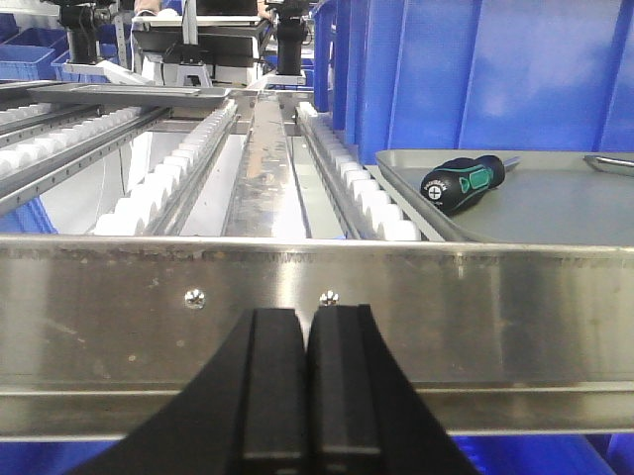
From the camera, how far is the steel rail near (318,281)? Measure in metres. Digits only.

0.202

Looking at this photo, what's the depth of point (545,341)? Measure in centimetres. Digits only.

21.4

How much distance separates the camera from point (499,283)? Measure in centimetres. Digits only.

20.6

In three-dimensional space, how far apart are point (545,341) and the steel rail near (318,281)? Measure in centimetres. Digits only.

10.3

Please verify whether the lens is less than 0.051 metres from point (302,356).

no

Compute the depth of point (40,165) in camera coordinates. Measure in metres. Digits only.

0.477

